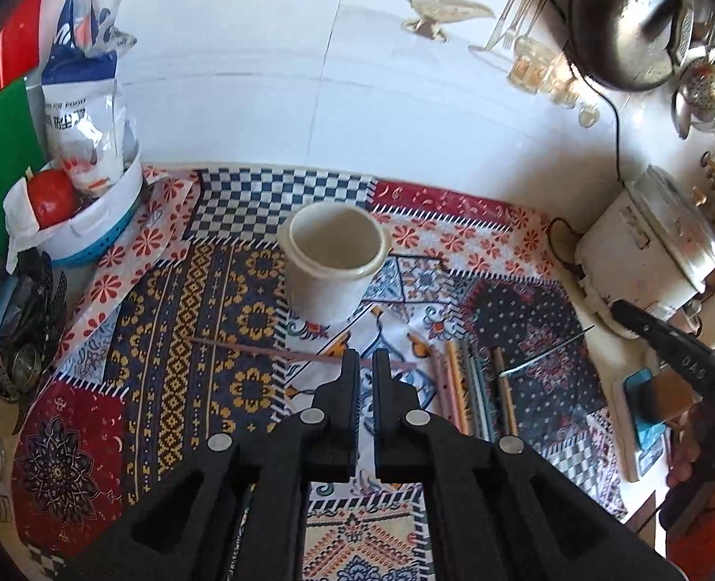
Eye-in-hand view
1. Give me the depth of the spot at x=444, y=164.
about 38.3 cm
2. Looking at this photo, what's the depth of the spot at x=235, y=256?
about 32.4 cm
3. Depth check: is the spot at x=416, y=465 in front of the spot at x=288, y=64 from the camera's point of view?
yes
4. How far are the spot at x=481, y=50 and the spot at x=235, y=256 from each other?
about 37.7 cm
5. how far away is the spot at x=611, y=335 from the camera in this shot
about 40.2 cm
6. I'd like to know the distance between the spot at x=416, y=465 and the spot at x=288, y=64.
about 35.7 cm
